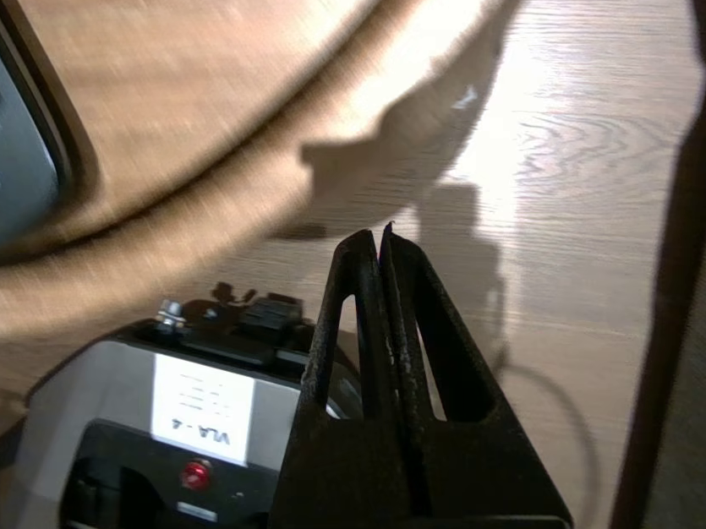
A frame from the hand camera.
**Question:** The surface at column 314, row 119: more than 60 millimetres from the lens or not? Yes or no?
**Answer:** yes

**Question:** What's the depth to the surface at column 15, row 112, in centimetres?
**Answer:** I'd say 11.0 centimetres.

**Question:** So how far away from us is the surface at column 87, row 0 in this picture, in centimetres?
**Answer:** 11.3 centimetres, roughly.

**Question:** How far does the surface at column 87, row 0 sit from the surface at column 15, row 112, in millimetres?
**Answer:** approx 29 millimetres

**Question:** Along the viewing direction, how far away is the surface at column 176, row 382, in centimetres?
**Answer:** Approximately 57.0 centimetres.

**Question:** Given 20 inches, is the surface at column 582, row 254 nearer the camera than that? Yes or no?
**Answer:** no

